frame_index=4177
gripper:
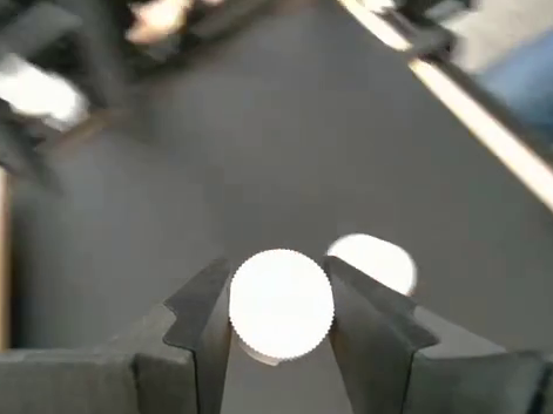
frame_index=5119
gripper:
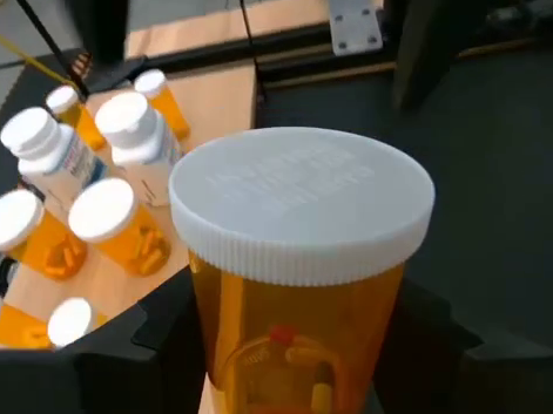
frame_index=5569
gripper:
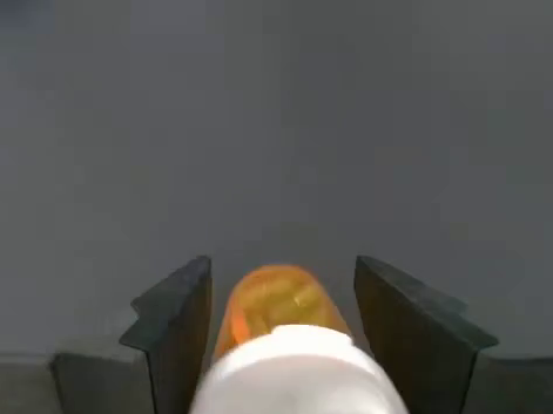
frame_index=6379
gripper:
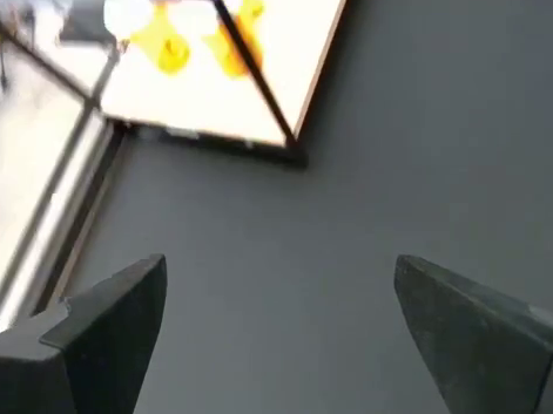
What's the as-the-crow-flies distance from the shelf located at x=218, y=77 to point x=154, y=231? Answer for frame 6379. Measured in 3D, the distance from the shelf located at x=218, y=77 to point x=154, y=231 is 14.9 cm.
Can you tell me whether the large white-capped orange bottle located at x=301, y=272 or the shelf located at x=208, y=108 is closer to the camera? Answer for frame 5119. Looking at the large white-capped orange bottle located at x=301, y=272 and the shelf located at x=208, y=108, what sits nearer the lens is the large white-capped orange bottle.
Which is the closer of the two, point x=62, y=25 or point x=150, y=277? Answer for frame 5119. Depth-wise, of point x=62, y=25 and point x=150, y=277, the nearer is point x=150, y=277.
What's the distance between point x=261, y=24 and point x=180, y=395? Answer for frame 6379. In the real scene, point x=261, y=24 and point x=180, y=395 are separated by 31.3 cm, point to point.
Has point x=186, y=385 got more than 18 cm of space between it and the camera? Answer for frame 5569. no
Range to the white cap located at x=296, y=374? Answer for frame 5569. The camera is separated from the white cap located at x=296, y=374 by 6.5 cm.
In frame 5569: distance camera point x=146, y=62 From where the picture was taken, point x=146, y=62 is about 18.6 cm away.
